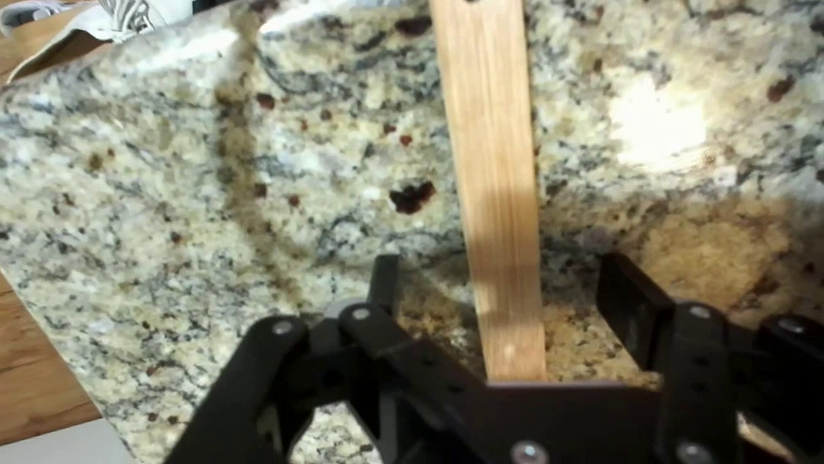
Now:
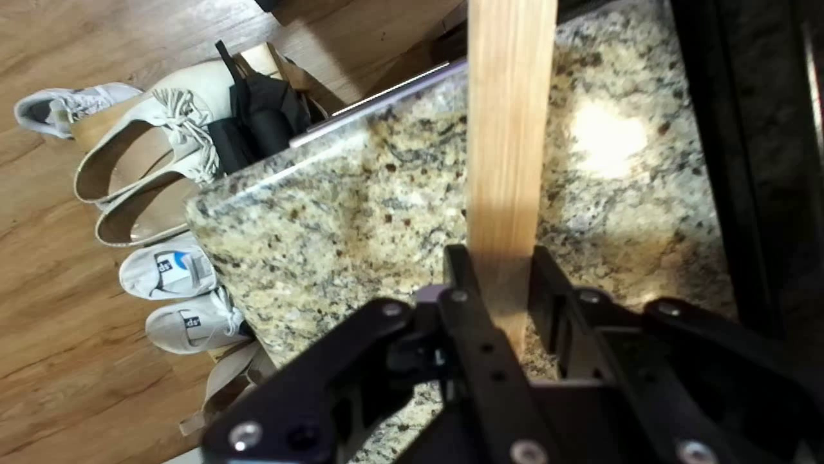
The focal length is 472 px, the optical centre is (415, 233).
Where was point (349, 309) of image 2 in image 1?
[194, 328]
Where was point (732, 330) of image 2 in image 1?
on the gripper
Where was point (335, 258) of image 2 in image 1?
[168, 244]
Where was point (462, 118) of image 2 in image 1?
[401, 24]
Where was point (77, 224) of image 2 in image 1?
hidden
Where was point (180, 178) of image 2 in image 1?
hidden
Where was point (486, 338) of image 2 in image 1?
on the gripper
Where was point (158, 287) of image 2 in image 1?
hidden
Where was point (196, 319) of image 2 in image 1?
hidden
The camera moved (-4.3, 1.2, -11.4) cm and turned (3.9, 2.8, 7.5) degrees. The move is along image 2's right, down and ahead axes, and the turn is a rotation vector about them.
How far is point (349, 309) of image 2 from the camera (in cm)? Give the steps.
Match in image 1: (194, 328)
Lens distortion: small
With the camera's turn undone = (194, 328) rotated by (-3.9, -2.8, -7.5) degrees = (178, 396)
Parallax in x = 178 - 349 = -171 px
Pixels from centre = 178 - 415 = -237 px
Depth = (focal length * move right - pixels from centre * move ahead) / parallax = (472 * (-4.3) - (-237) * (-11.4)) / (-171) = (-2029.6 - 2701.8) / (-171) = -4731.4 / (-171) = 27.7 cm
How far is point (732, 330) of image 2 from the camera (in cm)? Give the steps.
Match in image 1: it moves with the camera, so can't triangulate
Estimated depth: about 11.3 cm
